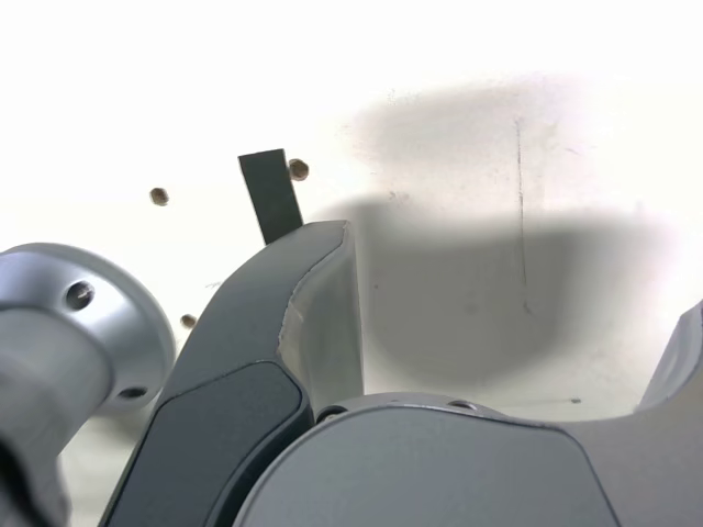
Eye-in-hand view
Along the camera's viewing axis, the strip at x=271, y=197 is 7.3 in out.
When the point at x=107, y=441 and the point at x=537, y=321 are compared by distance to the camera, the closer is the point at x=537, y=321.
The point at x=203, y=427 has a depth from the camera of 2.6 in.
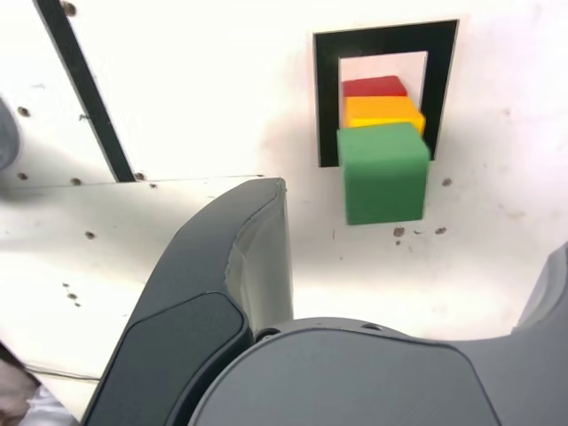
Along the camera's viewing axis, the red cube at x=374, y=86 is 9.4 in out.
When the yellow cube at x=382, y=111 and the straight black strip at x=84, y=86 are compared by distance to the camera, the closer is the yellow cube.
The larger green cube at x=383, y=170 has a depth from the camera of 6.6 in.
